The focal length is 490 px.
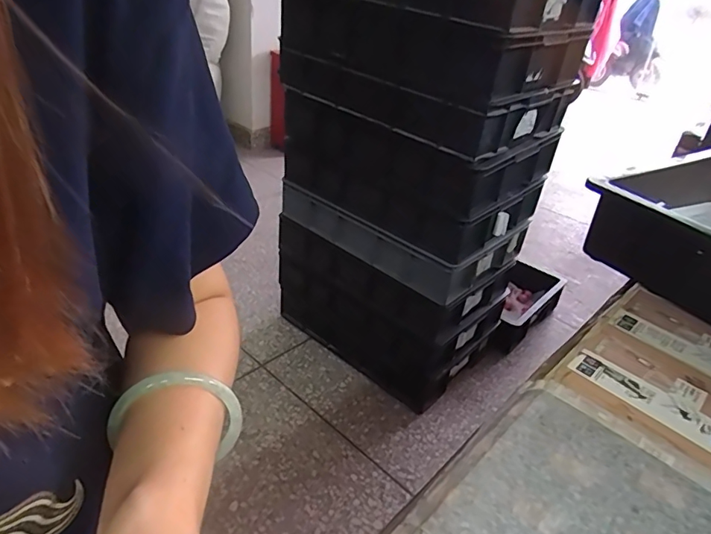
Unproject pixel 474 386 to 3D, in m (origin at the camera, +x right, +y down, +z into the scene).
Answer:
(0.367, 0.369, 1.504)

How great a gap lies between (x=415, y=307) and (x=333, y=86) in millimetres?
593

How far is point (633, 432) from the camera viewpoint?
1.173ft

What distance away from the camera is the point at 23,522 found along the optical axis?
0.191 metres

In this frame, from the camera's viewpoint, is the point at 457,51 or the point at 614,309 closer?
the point at 614,309

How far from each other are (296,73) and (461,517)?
1204 mm

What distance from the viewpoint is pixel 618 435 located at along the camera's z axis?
35.3 cm

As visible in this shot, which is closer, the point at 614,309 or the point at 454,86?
the point at 614,309

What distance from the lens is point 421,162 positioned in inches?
41.93

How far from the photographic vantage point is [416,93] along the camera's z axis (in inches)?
41.12

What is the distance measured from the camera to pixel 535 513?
0.294 metres

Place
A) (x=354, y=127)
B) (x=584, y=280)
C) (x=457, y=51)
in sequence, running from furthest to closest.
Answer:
(x=584, y=280) > (x=354, y=127) > (x=457, y=51)

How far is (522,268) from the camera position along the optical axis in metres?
2.001

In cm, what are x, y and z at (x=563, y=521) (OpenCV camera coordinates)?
(12.4, 15.2, 29.1)

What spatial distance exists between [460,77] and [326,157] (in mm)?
459

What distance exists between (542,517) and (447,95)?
85.6cm

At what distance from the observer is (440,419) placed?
1.359 meters

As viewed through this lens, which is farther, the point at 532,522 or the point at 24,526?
the point at 532,522

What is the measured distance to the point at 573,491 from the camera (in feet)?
1.009

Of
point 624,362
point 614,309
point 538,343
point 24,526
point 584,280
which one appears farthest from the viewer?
point 584,280

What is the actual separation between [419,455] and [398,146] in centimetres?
77.2

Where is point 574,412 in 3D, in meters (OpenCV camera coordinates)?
(0.165, 0.109, 0.366)

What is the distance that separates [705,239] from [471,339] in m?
0.977
